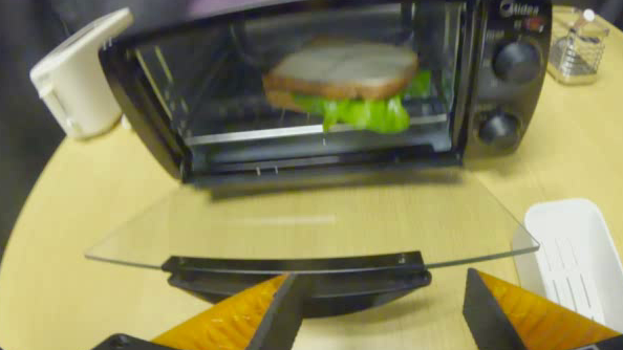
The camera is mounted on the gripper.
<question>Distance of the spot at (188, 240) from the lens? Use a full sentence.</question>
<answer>Looking through the camera, the spot at (188, 240) is about 32.4 centimetres away.</answer>
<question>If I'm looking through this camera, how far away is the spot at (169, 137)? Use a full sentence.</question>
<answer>As far as I can tell, the spot at (169, 137) is 28.8 centimetres from the camera.</answer>
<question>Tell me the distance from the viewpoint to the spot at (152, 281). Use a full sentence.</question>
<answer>Seen from the camera, the spot at (152, 281) lies at a depth of 29.7 centimetres.</answer>
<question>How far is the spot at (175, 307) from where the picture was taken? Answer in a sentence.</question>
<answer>The distance from the camera to the spot at (175, 307) comes out to 27.3 centimetres.</answer>
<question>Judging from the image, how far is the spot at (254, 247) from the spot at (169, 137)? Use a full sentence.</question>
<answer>The direct distance between the spot at (254, 247) and the spot at (169, 137) works out to 13.4 centimetres.</answer>
